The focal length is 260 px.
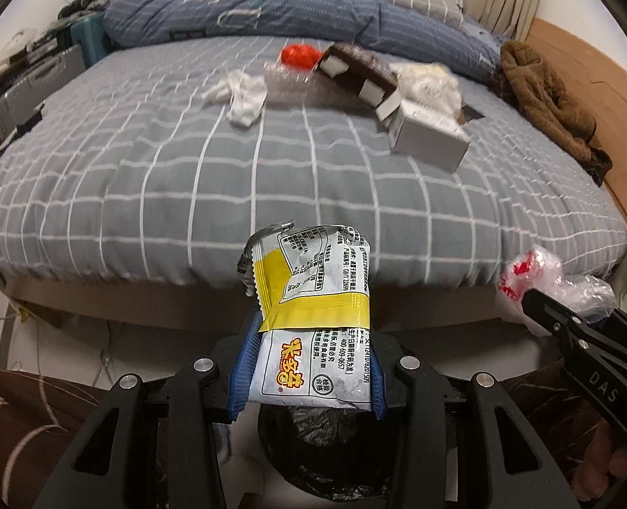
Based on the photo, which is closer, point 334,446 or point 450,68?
point 334,446

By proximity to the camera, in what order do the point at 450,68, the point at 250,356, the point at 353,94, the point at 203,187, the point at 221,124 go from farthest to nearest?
the point at 450,68 → the point at 353,94 → the point at 221,124 → the point at 203,187 → the point at 250,356

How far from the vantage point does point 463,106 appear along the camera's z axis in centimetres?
40.8

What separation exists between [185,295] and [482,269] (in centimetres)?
31.4

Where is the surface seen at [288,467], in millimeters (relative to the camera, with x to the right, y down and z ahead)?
(-34, 315, 285)

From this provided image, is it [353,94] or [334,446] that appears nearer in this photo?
[353,94]

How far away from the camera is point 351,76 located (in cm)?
24.0

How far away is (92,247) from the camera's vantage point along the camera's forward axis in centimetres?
17.0

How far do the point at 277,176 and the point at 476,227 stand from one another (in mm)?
185

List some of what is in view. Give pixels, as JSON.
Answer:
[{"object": "black bag", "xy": [329, 450]}]

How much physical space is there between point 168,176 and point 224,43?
0.689 meters

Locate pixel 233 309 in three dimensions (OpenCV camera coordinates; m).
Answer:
(-0.095, 0.066, 0.296)

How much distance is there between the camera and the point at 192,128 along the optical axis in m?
0.220

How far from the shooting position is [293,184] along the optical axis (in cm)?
19.6

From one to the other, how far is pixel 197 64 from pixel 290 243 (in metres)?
0.514

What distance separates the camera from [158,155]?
0.641 feet

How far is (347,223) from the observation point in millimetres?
194

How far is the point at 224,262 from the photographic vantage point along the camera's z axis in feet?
0.605
